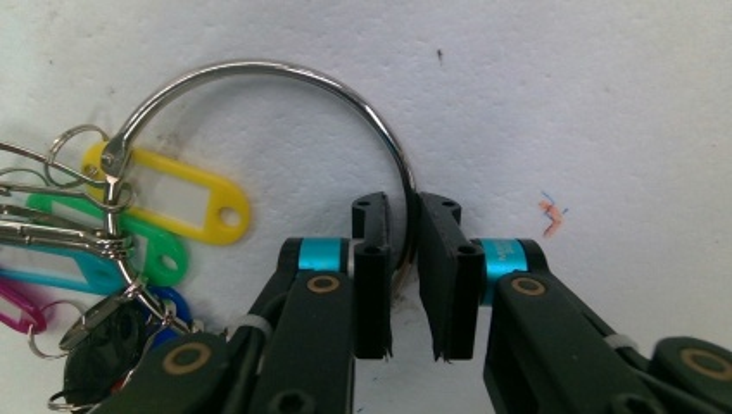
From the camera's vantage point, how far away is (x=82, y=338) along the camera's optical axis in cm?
11.2

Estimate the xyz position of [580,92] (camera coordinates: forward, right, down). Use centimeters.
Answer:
(9.5, 5.5, -2.9)

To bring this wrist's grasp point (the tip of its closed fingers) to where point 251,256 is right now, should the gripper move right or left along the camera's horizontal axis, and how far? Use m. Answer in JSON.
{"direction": "left", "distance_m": 0.045}

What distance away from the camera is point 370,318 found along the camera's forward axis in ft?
0.24

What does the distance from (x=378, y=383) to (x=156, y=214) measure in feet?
0.30

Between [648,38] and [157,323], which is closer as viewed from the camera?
[648,38]

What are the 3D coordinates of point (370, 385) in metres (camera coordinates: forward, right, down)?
(0.131, 0.001, 0.063)

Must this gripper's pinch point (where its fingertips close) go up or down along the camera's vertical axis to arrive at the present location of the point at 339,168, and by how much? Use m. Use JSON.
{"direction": "up", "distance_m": 0.018}

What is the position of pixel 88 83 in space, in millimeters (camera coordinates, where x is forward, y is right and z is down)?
(100, -74, -33)

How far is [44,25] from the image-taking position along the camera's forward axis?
95 millimetres

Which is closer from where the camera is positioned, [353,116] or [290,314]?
[290,314]

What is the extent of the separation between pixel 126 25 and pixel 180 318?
8.6 centimetres

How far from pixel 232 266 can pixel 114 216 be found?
0.04m

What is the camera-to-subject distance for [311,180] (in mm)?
106

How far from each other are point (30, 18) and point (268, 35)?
0.199 feet

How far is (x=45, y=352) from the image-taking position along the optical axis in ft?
0.43

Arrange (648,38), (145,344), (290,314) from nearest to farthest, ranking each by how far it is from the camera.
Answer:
(290,314)
(648,38)
(145,344)

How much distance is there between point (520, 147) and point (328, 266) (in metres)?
0.06

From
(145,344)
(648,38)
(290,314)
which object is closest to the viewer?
(290,314)

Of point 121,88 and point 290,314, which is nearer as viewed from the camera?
point 290,314

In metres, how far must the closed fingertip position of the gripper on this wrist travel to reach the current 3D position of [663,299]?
0.09

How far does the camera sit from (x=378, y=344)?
0.245ft

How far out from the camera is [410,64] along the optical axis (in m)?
0.10

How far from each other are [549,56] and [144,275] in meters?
0.13

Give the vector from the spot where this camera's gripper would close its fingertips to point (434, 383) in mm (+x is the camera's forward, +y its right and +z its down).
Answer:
(16, 14, 54)

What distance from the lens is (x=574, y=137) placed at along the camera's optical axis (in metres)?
0.10

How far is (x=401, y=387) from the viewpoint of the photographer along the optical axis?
131mm
